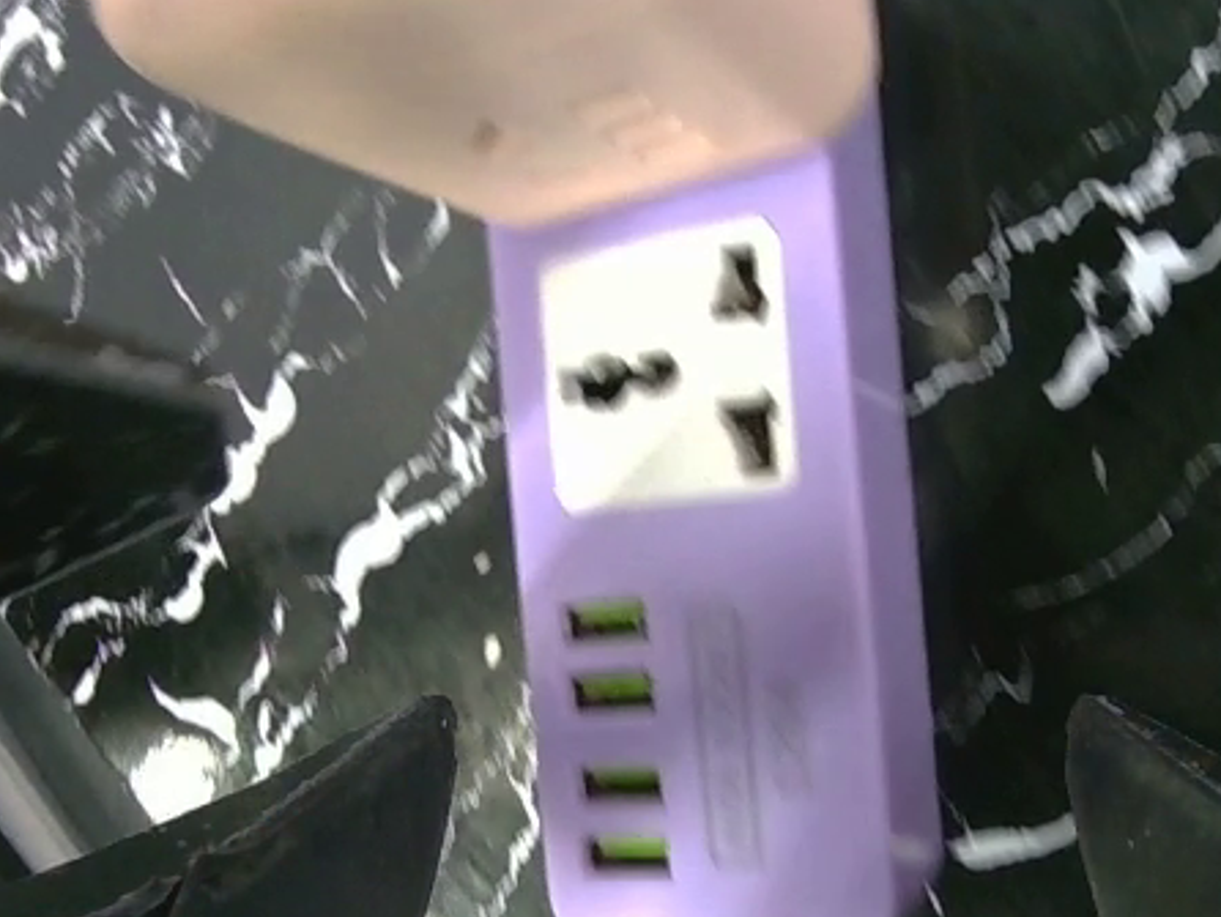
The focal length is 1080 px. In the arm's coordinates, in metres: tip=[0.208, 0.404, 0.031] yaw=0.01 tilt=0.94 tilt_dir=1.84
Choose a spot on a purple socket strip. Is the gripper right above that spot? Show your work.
Purple socket strip: at (699, 340)
Spot straight below the gripper: (756, 726)
Offset right in the picture ~ -0.001 m
Offset up in the picture ~ 0.050 m
Picture right, in the arm's axes = (cos(yaw), sin(yaw)) = (cos(0.01), sin(0.01)) = (1.000, 0.010)
Picture up, in the arm's axes = (-sin(yaw), cos(yaw)) = (-0.010, 1.000)
Move = offset right * picture right + offset up * picture up = -0.001 * (1.000, 0.010) + 0.050 * (-0.010, 1.000) = (-0.002, 0.050) m
Target = tip + move = (0.208, 0.404) + (-0.002, 0.050) = (0.206, 0.454) m
Length of the move = sqrt((-0.002)**2 + 0.050**2) = 0.050 m
Lined up (within 0.02 m)? 0.050 >= 0.02, so no
